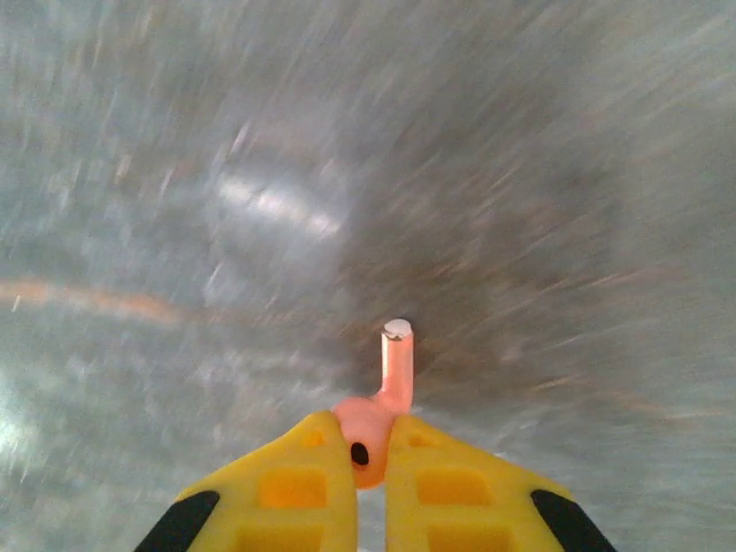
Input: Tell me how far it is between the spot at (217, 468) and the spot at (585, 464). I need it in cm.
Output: 10.0 cm
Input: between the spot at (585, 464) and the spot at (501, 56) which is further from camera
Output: the spot at (585, 464)
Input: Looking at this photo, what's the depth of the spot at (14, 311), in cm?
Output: 11.4 cm
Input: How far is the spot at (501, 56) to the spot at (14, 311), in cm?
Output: 12.8 cm
